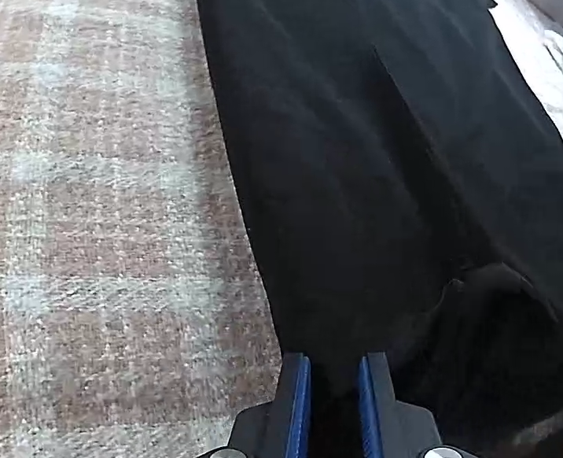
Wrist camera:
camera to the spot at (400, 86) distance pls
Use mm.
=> I'd estimate 243 mm.
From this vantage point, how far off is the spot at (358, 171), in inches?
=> It's about 7.3 in away.
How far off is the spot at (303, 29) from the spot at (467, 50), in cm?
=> Somewhere around 16.0 cm.
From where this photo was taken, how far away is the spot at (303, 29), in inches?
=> Roughly 8.8 in.
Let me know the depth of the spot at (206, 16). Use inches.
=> Roughly 7.7 in from the viewpoint.
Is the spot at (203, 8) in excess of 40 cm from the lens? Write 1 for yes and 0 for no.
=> 0
